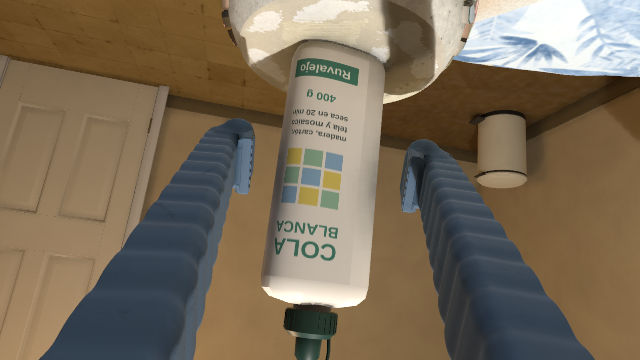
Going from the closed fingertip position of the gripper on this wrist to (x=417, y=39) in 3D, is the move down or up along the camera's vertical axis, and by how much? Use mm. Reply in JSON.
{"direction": "up", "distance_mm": 84}

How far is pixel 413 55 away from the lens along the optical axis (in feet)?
0.999

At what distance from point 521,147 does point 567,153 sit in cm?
21.1

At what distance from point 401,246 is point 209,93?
4.869ft

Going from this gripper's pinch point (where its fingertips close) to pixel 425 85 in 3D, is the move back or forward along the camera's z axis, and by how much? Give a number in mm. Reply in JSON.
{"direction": "forward", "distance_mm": 41}

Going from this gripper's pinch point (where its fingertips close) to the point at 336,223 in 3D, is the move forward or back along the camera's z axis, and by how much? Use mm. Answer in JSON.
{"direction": "back", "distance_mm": 35}

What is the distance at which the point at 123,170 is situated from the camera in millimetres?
2280

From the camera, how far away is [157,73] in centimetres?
228.2

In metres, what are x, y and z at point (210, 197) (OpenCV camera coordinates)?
(-0.042, 0.007, 0.160)

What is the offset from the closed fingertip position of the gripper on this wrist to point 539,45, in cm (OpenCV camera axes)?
(23.9, -13.8, 16.7)

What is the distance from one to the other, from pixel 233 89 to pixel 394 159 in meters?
1.112

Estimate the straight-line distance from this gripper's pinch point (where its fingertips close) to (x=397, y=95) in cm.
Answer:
10.8

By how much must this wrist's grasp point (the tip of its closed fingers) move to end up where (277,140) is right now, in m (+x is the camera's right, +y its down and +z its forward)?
(-0.271, -0.234, 2.310)

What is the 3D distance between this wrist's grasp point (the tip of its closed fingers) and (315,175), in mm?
34

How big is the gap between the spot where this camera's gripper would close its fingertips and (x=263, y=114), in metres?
2.379

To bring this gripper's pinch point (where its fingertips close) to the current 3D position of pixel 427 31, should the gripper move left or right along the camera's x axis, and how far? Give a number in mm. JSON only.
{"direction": "right", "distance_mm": 65}

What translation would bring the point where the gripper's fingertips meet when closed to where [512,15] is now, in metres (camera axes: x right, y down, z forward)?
(0.190, -0.156, 0.125)

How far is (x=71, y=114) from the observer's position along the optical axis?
2292mm

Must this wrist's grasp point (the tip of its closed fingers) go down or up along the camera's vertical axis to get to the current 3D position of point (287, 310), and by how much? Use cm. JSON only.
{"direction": "down", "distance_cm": 9.5}

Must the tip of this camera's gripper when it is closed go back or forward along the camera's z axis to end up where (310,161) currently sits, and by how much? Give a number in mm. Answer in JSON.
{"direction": "back", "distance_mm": 30}
